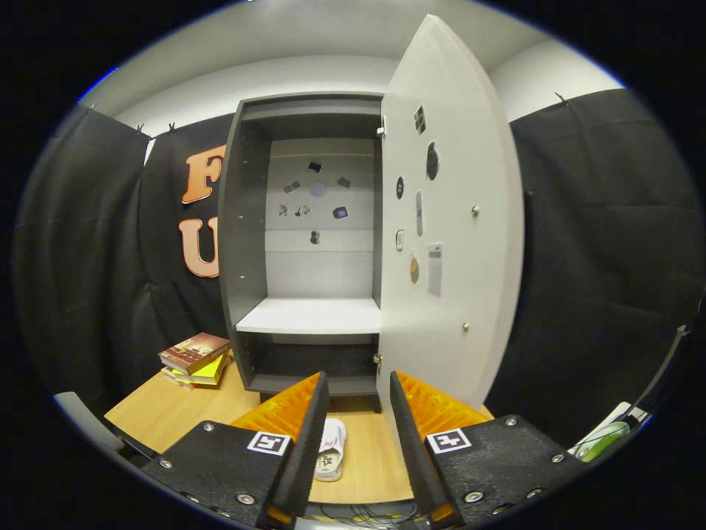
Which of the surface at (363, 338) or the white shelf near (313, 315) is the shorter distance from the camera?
white shelf near (313, 315)

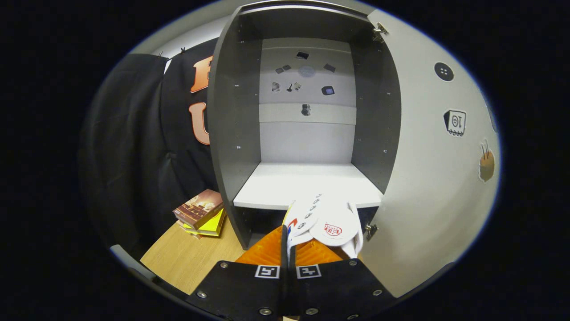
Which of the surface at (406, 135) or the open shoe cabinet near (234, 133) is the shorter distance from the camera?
surface at (406, 135)

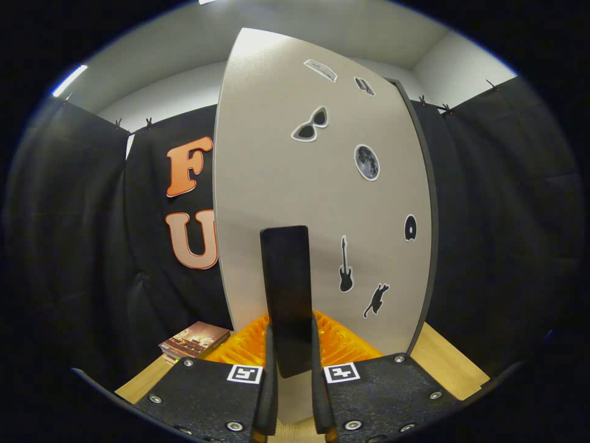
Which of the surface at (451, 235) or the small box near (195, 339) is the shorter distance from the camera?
small box near (195, 339)

